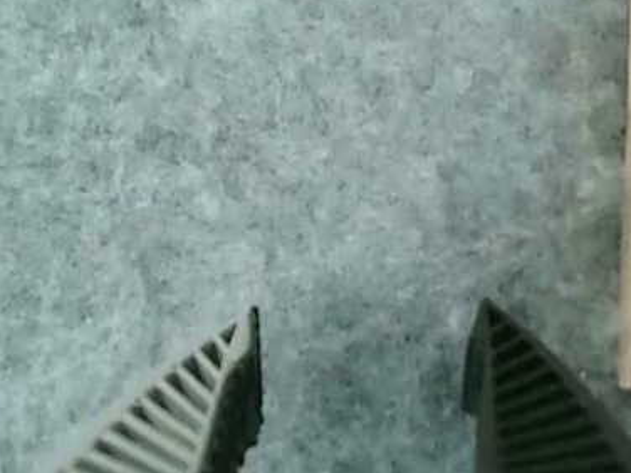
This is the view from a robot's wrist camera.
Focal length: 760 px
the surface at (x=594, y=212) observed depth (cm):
15.2
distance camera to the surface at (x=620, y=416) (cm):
14.4
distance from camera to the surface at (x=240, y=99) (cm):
16.1
